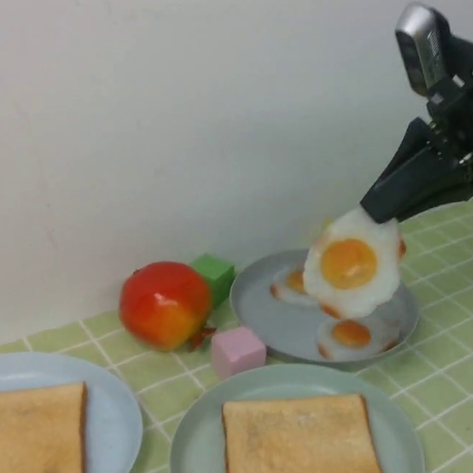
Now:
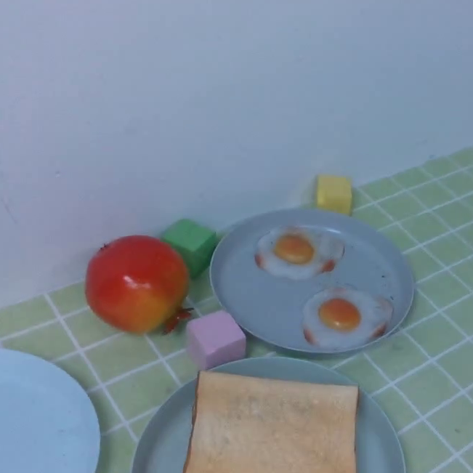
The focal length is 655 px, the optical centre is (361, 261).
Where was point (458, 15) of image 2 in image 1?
hidden
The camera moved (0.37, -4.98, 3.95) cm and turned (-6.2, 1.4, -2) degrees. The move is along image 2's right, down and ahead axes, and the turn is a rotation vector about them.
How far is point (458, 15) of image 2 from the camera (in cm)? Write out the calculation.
Same point in image 1: hidden, so can't triangulate
Estimated depth ≈ 70.6 cm
